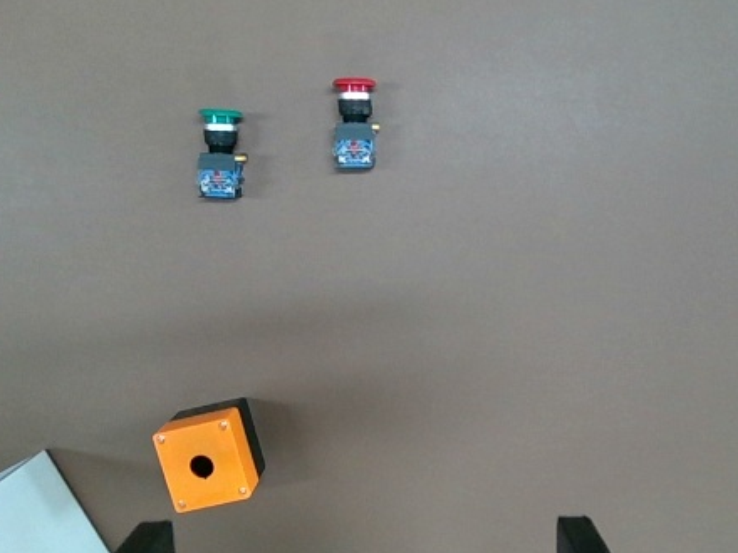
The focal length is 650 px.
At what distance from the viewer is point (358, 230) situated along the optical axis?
2.015ft

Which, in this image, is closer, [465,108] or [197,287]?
[465,108]

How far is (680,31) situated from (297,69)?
0.345 metres

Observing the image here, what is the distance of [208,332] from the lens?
25.11 inches

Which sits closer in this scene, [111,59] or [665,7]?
[665,7]

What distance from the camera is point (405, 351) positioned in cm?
62.6

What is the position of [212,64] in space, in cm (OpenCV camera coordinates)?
(-14.2, -19.3, 60.3)

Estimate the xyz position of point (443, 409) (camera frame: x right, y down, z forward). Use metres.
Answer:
(0.074, 0.131, 0.632)

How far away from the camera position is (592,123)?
1.915 ft

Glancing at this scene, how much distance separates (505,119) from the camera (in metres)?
0.590

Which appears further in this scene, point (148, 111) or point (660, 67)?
point (148, 111)

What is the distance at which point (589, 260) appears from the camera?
1.971ft

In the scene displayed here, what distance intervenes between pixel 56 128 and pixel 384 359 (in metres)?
0.375

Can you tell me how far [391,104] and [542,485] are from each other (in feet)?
1.308

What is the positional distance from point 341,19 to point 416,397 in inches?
14.16

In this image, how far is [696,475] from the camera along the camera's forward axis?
0.621 m

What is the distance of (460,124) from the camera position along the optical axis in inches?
23.36

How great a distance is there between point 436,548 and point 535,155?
40.5 centimetres

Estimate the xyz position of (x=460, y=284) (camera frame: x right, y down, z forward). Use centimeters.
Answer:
(8.7, 0.7, 61.3)

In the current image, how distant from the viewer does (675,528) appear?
63.1cm

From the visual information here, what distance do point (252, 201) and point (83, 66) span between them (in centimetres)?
19.5
